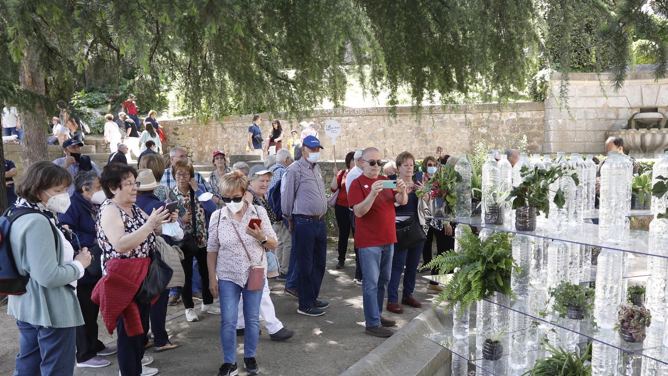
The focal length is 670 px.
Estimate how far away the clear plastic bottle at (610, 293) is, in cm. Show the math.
Edges: (613, 250), (608, 328)
Real span ≈ 40.2 cm
Apparent span = √((613 − 608)² + (328 − 250)²) = 78 px
Distance from the camera = focal length × real span / apparent span = 670 × 40.2 / 78 = 345.3 cm
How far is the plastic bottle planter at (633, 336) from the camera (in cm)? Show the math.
Edges: (619, 335), (645, 335)
Real span ≈ 12.0 cm
Apparent span = 645 − 619 = 26 px
Distance from the camera = focal length × real span / apparent span = 670 × 12.0 / 26 = 309.2 cm
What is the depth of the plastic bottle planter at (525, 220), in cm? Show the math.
Edges: (525, 206), (525, 232)
Real span ≈ 14.6 cm
Apparent span = 232 − 206 = 26 px
Distance from the camera = focal length × real span / apparent span = 670 × 14.6 / 26 = 376.2 cm
